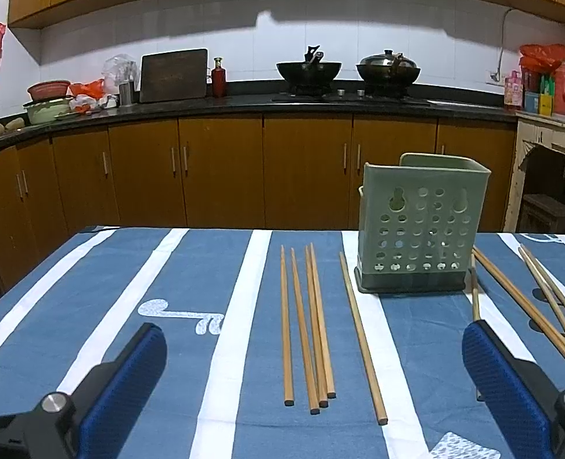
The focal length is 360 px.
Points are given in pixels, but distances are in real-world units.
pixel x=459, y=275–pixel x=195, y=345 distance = 29.7cm
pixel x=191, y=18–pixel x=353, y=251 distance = 198.2cm
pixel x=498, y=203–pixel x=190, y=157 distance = 149.3cm
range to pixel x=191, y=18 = 182.7cm
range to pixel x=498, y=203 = 152.5cm
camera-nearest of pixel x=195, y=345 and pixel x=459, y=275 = pixel x=195, y=345
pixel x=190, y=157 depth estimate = 156.4cm
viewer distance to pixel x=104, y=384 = 8.0cm
